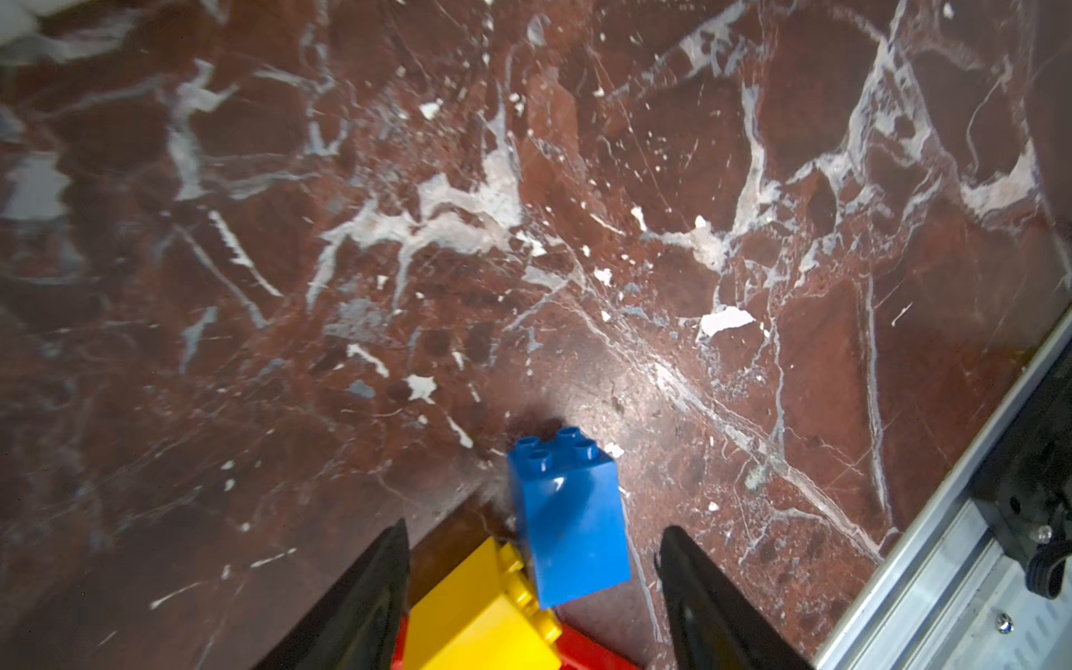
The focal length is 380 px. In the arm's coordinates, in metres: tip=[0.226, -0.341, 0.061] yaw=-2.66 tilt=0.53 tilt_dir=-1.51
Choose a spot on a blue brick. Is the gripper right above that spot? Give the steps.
Blue brick: pixel (565, 517)
Where the gripper would land: (507, 496)
Offset right in the image ≈ 0.016 m
Offset up in the image ≈ -0.003 m
Image right, in the arm's axes = (cos(yaw), sin(yaw)) = (cos(-2.66), sin(-2.66)) = (-0.886, -0.463)
Image up, in the arm's axes = (-sin(yaw), cos(yaw)) = (0.463, -0.886)
Move = offset right × image right + offset up × image up = 0.016 × (-0.886, -0.463) + (-0.003) × (0.463, -0.886) = (-0.016, -0.005) m
New position = tip + move = (0.226, -0.341) + (-0.016, -0.005) = (0.210, -0.346) m
Length of the move = √((-0.016)² + (-0.005)²) = 0.017 m
Lined up (within 0.02 m)? 0.017 < 0.02, so yes
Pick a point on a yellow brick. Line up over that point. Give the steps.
Yellow brick: pixel (481, 615)
Where the gripper would land: (507, 496)
Offset right in the image ≈ -0.010 m
Offset up in the image ≈ -0.028 m
Image right, in the arm's axes = (cos(yaw), sin(yaw)) = (cos(-2.66), sin(-2.66)) = (-0.886, -0.463)
Image up, in the arm's axes = (-sin(yaw), cos(yaw)) = (0.463, -0.886)
Move = offset right × image right + offset up × image up = -0.010 × (-0.886, -0.463) + (-0.028) × (0.463, -0.886) = (-0.004, 0.029) m
New position = tip + move = (0.226, -0.341) + (-0.004, 0.029) = (0.222, -0.312) m
Length of the move = √((-0.004)² + 0.029²) = 0.029 m
Lined up to begin with (within 0.02 m)? 0.029 ≥ 0.02, so no
